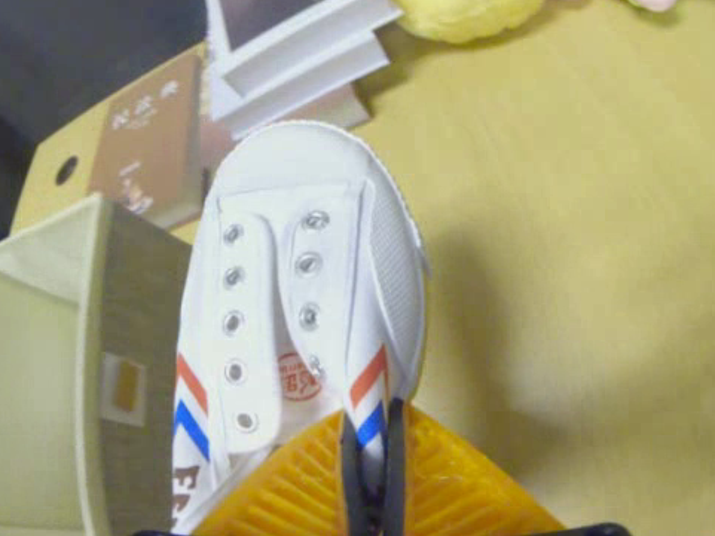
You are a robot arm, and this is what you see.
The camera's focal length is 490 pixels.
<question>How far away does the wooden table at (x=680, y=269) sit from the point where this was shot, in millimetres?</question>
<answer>Approximately 281 mm.</answer>
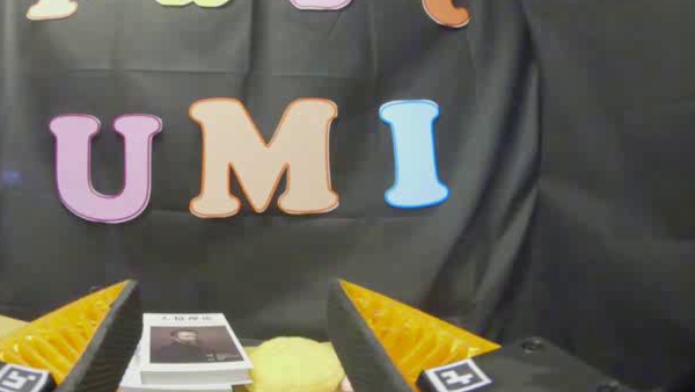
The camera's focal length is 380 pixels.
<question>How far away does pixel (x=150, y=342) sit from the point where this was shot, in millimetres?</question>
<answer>Approximately 532 mm.</answer>
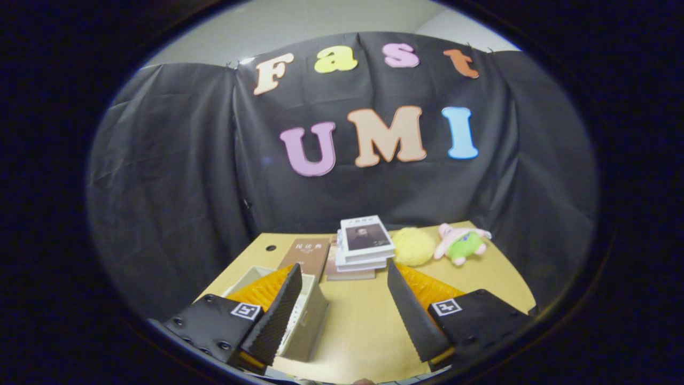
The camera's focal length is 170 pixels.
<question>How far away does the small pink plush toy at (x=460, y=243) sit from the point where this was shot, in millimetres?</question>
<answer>Approximately 508 mm.</answer>
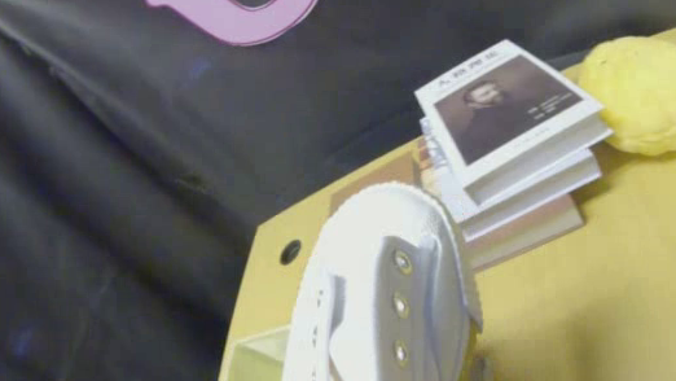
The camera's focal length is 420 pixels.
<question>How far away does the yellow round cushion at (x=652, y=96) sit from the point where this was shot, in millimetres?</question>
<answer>Approximately 340 mm.</answer>
